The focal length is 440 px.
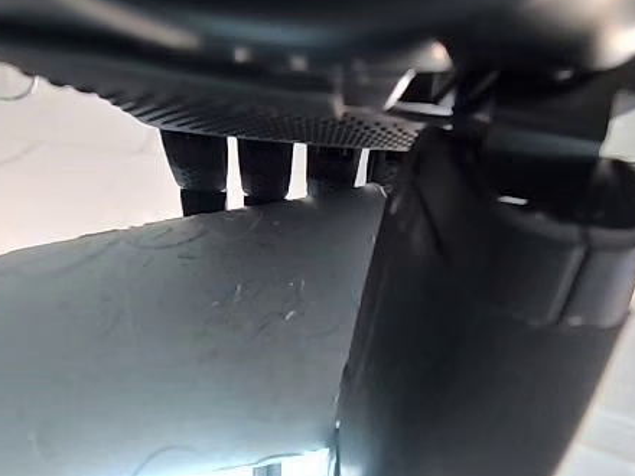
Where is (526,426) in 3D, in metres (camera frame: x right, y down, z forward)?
(0.029, 0.027, 0.059)

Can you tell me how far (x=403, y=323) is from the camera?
0.200ft

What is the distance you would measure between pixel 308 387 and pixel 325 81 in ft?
0.206

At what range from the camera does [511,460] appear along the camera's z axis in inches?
2.45

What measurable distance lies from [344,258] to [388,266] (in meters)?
0.038

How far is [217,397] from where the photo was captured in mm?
95

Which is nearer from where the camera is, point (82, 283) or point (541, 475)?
point (541, 475)

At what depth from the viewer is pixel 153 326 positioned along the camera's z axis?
0.099 meters

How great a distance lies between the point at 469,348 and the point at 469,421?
0.49 inches

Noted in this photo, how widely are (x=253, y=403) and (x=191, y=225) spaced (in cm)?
4.8

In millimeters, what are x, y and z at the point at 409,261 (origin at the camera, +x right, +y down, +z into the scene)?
(13, 3, 59)

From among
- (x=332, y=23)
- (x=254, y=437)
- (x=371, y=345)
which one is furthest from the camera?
(x=254, y=437)

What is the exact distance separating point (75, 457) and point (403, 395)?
0.260 feet

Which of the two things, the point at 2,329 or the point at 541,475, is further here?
the point at 2,329

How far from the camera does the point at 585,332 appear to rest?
5.3 centimetres

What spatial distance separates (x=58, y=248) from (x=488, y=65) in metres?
0.110

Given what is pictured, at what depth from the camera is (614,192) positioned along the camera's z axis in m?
0.053

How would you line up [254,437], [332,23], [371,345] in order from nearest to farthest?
[332,23] → [371,345] → [254,437]

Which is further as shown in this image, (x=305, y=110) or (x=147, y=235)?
(x=147, y=235)

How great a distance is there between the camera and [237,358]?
0.093m

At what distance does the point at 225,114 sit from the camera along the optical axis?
7.4 centimetres

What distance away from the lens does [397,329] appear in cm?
6.2

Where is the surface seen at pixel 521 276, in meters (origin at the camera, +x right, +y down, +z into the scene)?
(0.024, 0.005, 0.050)
